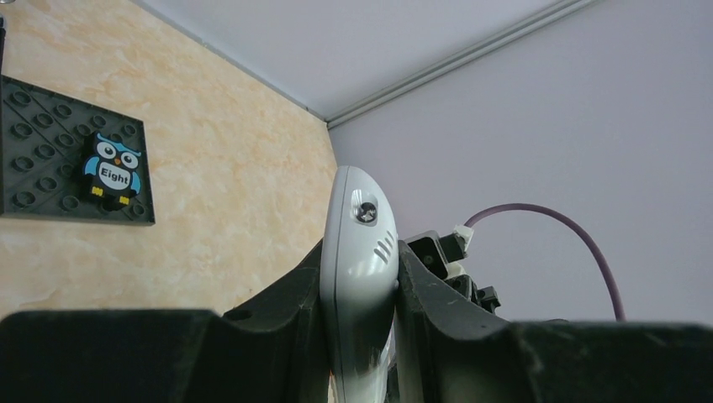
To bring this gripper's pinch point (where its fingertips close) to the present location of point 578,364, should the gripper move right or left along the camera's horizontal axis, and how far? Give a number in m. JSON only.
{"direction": "right", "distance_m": 0.019}

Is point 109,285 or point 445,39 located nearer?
point 109,285

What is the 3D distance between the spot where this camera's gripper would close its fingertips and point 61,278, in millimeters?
308

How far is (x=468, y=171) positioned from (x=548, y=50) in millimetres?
327

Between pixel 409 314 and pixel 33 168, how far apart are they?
0.380 meters

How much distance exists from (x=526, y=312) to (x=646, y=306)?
0.215 meters

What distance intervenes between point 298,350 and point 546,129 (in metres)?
0.869

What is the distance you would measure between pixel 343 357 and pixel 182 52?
59.0cm

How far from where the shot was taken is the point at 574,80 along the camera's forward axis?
0.793 meters

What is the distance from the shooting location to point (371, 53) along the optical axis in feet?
2.654

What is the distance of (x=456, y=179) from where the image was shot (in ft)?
2.862

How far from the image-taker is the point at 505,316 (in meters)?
0.788

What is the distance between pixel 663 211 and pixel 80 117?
0.939 meters

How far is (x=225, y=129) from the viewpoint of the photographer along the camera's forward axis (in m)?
0.582

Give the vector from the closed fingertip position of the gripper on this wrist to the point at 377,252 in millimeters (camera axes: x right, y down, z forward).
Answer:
(4, -6, -52)

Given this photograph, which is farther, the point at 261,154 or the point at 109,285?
the point at 261,154

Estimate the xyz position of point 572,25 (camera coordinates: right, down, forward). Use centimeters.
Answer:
(47.2, -39.7, 80.9)

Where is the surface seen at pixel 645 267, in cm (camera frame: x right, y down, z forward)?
(55.0, 12.8, 69.8)

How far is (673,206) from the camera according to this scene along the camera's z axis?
2.267 ft

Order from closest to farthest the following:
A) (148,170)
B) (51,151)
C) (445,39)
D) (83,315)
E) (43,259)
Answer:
1. (83,315)
2. (43,259)
3. (51,151)
4. (148,170)
5. (445,39)

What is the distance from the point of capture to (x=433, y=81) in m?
0.929

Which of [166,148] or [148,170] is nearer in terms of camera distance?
[148,170]

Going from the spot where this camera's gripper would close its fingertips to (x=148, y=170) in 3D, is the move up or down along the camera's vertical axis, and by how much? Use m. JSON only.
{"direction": "up", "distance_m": 0.054}

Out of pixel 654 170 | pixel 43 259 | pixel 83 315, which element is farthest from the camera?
pixel 654 170

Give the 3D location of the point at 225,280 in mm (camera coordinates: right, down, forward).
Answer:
(-178, 102, 473)

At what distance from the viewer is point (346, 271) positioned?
0.092 m

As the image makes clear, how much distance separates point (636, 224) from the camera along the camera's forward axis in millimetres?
713
